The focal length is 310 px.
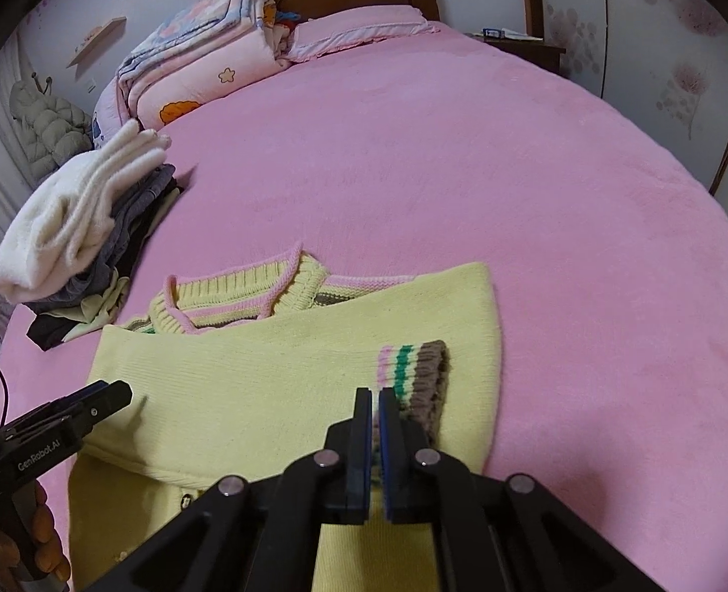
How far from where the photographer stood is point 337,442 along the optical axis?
3.24 inches

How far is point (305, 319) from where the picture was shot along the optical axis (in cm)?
18.0

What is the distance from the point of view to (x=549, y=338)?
0.141 meters

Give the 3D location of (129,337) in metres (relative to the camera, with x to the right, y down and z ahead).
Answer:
(-0.214, 0.033, 0.216)

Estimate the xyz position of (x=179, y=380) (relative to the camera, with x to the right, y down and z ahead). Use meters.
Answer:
(-0.125, 0.055, 0.174)

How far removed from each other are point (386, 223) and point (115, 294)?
31.4 centimetres

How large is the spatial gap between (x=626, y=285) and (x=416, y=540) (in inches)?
7.51

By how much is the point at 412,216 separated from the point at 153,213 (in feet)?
1.185

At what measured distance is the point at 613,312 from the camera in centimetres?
13.7

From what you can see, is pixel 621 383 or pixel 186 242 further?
pixel 186 242

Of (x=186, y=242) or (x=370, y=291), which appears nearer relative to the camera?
(x=370, y=291)

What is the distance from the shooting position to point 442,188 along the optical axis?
0.238 meters

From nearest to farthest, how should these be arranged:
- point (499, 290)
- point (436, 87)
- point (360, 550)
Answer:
point (360, 550), point (499, 290), point (436, 87)

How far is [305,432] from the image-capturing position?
0.133 meters

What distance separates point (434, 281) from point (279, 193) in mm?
206

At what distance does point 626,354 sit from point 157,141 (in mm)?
572

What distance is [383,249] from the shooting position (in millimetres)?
210

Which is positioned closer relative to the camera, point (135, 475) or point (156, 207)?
point (135, 475)

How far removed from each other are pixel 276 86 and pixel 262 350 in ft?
2.782

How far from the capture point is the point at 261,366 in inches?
6.58

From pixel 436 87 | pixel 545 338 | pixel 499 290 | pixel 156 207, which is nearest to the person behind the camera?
pixel 545 338

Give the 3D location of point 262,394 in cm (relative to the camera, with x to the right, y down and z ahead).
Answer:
(-5.6, 5.3, 15.3)

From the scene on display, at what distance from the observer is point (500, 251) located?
7.28 inches
